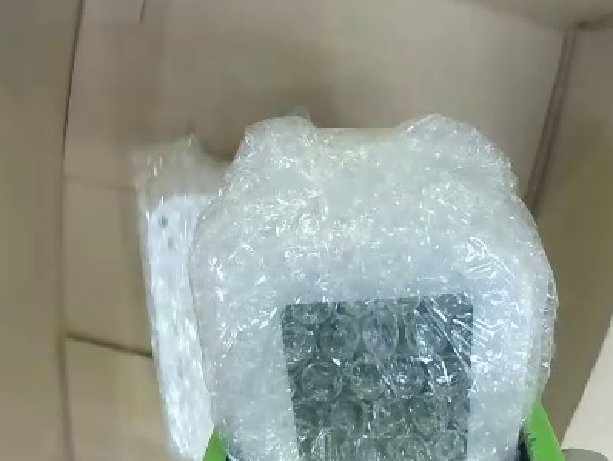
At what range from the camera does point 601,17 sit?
19.7 cm

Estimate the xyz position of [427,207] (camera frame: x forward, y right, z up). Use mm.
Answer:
(103, 23, 4)

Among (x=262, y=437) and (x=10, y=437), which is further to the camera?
(x=10, y=437)

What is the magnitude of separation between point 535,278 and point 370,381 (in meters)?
0.039

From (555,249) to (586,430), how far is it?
81 mm

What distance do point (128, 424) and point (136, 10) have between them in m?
0.245

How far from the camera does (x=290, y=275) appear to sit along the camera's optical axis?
0.105 metres

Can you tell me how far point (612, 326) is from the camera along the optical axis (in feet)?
0.548

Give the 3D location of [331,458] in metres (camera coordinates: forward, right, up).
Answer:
(0.115, 0.005, -0.050)

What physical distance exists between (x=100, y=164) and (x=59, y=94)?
0.142 ft

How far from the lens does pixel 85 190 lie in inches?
11.28

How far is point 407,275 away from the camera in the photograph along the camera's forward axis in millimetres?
103

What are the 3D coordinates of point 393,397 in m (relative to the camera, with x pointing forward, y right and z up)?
(0.110, 0.018, -0.034)

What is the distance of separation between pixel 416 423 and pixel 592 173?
0.140 m

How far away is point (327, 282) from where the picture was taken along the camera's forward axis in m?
0.104

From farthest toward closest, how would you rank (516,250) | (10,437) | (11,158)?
(10,437)
(11,158)
(516,250)

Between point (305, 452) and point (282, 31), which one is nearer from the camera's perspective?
point (305, 452)

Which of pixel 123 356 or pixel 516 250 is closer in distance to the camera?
pixel 516 250

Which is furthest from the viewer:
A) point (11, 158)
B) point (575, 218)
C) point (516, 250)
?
point (11, 158)

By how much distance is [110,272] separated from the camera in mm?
298

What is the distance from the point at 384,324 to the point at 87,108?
22.8 cm

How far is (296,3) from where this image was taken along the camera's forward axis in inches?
9.76

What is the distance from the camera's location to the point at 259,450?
0.115 metres
